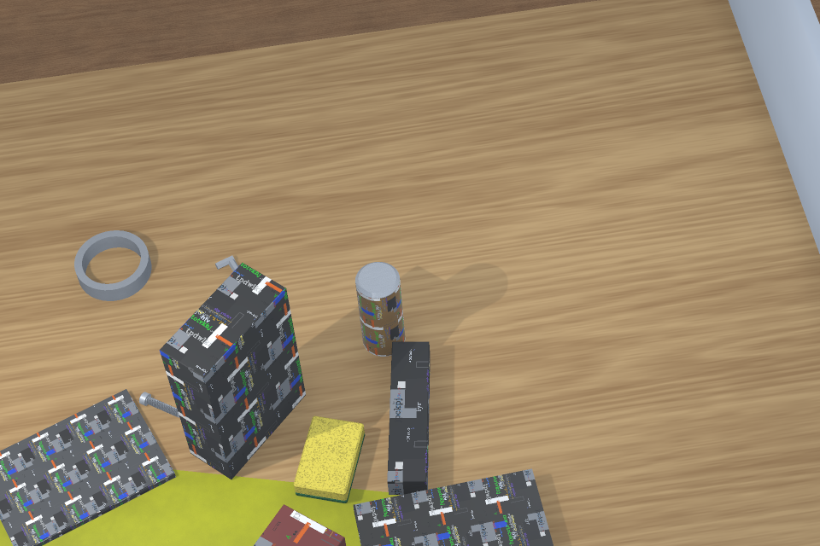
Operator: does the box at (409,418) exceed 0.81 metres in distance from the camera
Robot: yep
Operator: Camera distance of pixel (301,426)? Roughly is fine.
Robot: approx. 2.1 metres
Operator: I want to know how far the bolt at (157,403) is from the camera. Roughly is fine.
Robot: approx. 2.1 metres
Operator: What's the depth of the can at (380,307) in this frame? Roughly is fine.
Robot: approx. 2.0 metres
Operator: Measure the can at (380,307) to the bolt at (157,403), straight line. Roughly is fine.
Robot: approx. 0.3 metres
